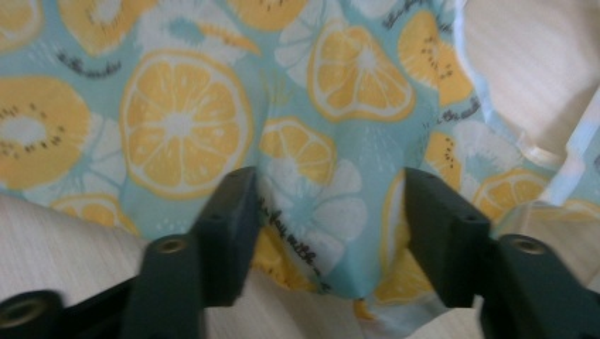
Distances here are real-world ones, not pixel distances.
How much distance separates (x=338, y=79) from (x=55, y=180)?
9.6cm

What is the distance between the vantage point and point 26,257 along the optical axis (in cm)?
11.2

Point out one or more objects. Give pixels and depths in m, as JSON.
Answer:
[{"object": "cloth", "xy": [333, 205], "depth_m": 0.087}]

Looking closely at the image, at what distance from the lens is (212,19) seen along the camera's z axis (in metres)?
0.115

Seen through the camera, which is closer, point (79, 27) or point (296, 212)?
point (296, 212)

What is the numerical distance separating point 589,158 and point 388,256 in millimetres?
133

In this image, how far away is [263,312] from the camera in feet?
0.380

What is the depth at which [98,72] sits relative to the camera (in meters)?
0.109

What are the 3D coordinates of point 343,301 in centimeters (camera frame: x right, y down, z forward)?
(1.4, 4.2, 9.8)

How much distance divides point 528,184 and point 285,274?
0.344 ft

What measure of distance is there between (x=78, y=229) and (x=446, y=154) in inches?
4.92

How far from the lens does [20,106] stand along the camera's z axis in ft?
0.325

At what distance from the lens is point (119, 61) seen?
11.0 cm

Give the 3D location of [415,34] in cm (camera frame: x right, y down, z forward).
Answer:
(4.1, -4.8, 10.9)

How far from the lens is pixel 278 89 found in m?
0.108

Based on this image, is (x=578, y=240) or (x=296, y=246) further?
(x=578, y=240)

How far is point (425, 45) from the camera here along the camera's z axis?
0.109 meters
